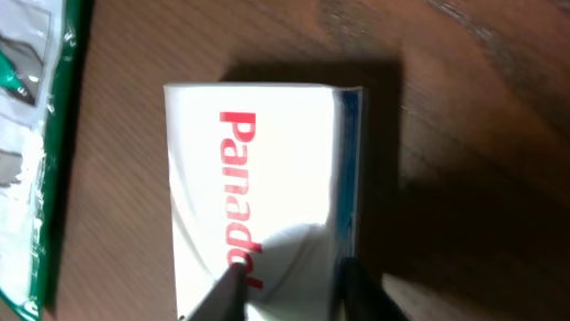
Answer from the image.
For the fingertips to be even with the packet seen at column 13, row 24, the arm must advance 74 mm.
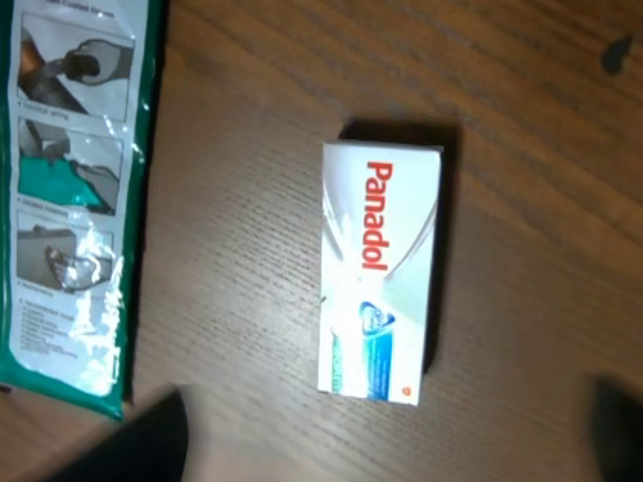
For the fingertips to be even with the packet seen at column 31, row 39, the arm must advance 171 mm.
